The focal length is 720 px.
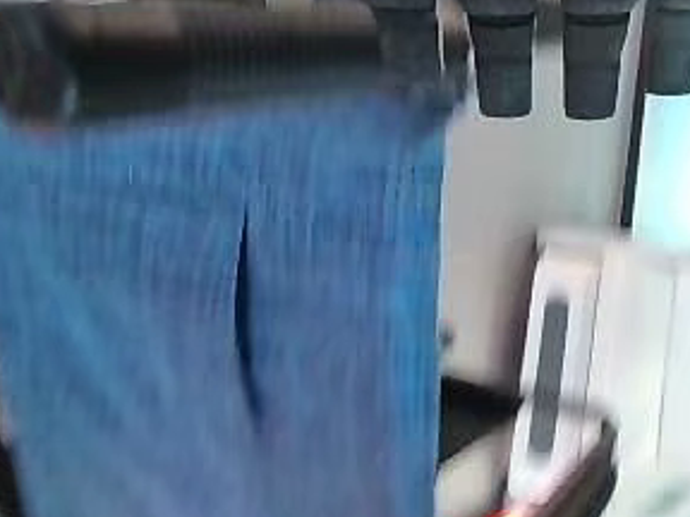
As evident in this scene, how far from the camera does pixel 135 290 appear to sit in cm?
44.7

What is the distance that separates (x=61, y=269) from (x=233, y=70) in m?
0.37

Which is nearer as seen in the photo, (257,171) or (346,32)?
(346,32)

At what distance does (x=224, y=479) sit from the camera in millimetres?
436

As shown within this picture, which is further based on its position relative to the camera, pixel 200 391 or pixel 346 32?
pixel 200 391

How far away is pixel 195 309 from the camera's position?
41.2 centimetres

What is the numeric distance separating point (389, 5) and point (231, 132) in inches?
10.47

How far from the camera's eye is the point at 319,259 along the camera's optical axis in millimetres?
345

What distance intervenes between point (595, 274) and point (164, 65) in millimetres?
1721

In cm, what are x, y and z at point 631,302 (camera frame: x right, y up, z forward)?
(72.0, -11.9, 177.1)

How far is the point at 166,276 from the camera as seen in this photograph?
42.5cm

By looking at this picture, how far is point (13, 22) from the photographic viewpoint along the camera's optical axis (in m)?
0.15

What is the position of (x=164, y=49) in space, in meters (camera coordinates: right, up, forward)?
(-0.033, 0.040, 0.149)

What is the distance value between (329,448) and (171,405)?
0.12 m

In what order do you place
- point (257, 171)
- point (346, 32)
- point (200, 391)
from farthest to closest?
point (200, 391) > point (257, 171) > point (346, 32)

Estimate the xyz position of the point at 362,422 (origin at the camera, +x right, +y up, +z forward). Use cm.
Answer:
(1.0, -7.2, 34.0)

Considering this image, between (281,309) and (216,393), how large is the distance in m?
0.07

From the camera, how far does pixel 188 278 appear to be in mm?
411

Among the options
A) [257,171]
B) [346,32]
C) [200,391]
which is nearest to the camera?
[346,32]

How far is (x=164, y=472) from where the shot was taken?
1.572 ft

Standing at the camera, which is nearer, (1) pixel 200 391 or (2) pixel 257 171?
(2) pixel 257 171

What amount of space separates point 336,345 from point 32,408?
0.30m

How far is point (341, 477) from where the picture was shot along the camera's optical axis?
0.36 metres
